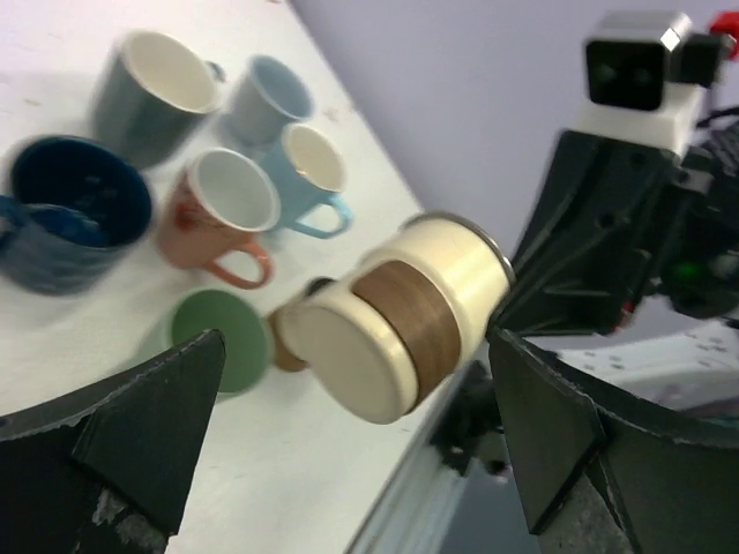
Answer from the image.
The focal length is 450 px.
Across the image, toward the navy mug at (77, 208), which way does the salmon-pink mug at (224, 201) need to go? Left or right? left
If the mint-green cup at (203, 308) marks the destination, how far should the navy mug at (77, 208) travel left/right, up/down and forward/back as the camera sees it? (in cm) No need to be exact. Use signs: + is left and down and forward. (-11, 8, -3)
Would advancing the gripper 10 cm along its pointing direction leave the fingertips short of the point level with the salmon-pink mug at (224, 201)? yep
